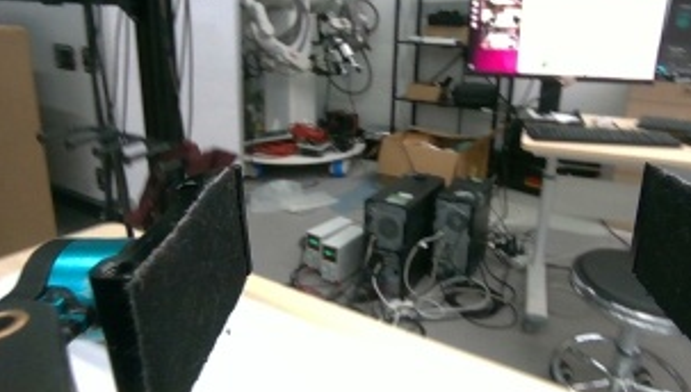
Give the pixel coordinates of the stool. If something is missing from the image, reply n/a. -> (635, 320)
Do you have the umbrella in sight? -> no
